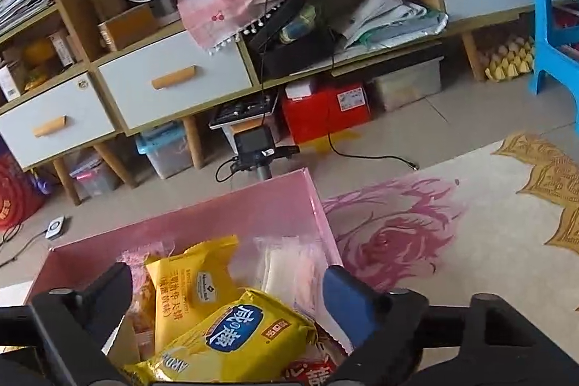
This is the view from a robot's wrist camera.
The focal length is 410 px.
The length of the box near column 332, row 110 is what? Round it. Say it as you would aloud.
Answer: twenty-three centimetres
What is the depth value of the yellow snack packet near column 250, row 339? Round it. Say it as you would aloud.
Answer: nineteen centimetres
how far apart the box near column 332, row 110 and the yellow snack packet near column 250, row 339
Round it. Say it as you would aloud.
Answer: ninety-five centimetres
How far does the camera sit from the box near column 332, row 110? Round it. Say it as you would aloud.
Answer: one hundred six centimetres
